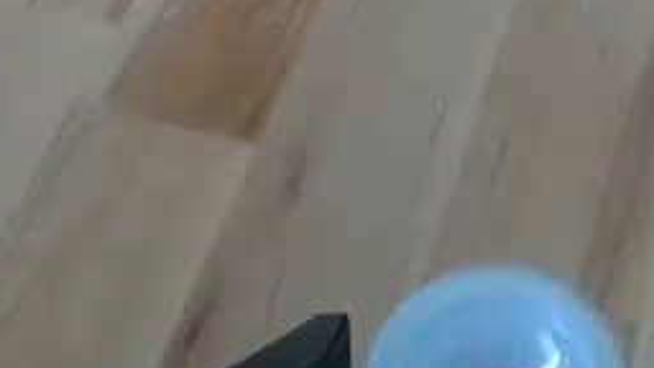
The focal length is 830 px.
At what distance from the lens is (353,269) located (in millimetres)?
169

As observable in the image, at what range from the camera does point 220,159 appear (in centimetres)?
18.6

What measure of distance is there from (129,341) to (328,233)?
0.04 m

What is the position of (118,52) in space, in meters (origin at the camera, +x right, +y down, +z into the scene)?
(-0.047, -0.030, 0.204)

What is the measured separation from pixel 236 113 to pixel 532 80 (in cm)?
6.7

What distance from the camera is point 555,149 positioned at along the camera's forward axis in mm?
175

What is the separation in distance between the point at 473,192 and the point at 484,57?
3.5 centimetres

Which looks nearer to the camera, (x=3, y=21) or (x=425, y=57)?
(x=425, y=57)

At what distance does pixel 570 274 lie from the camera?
161 mm

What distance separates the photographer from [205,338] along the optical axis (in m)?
0.17

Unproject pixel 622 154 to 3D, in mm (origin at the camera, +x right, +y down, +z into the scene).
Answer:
(64, -7, 172)

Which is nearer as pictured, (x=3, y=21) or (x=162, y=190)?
(x=162, y=190)

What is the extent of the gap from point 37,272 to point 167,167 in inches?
1.31

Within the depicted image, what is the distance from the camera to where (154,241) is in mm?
179

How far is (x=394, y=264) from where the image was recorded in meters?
0.17

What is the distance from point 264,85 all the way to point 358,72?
0.02m

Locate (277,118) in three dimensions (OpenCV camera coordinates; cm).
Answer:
(-1.0, -1.4, 18.9)

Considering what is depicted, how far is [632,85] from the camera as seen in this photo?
0.18m

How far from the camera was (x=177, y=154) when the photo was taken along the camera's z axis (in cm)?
18.9
